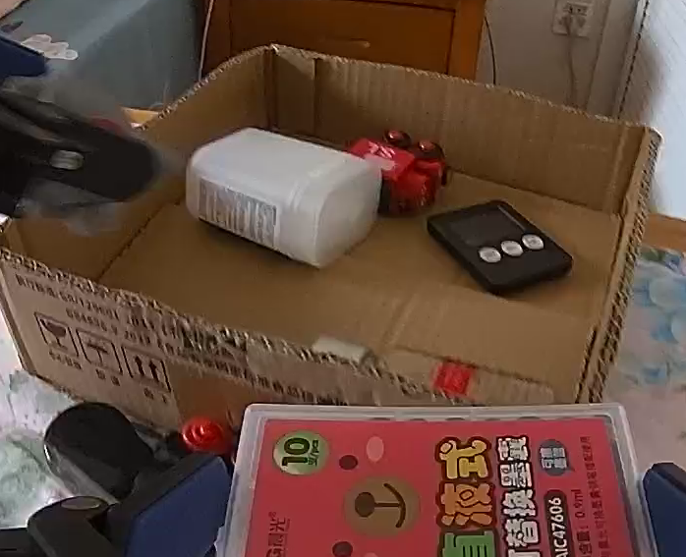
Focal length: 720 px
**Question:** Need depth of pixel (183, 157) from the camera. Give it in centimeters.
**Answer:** It's 40.6 cm away.

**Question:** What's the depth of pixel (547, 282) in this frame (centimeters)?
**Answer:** Roughly 36.3 cm.

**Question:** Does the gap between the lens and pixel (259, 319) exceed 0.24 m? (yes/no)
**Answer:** Yes.

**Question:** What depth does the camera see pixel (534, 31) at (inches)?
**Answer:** I'd say 58.4 in.

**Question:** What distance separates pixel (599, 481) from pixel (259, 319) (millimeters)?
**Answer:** The distance is about 227 mm.

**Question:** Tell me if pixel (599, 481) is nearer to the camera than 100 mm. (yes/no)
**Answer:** No.

